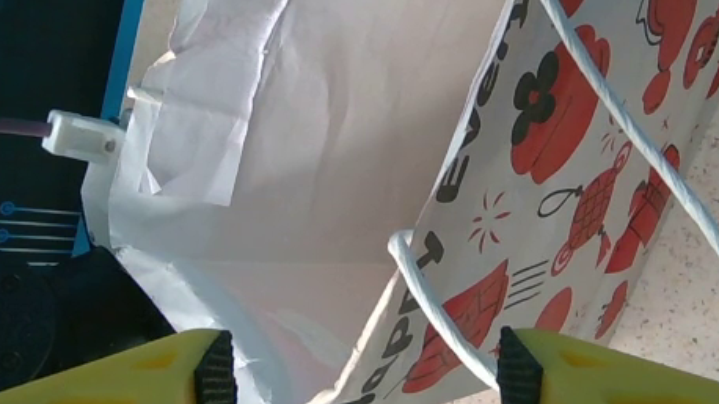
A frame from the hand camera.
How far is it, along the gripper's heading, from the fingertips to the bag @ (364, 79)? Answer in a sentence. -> The approach depth from the fingertips to the bag @ (364, 79) is about 232 mm.
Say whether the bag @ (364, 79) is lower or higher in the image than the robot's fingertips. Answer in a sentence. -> In the image, the bag @ (364, 79) appears higher than the robot's fingertips.
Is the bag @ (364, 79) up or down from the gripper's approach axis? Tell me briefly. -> It's down in the gripper's frame.
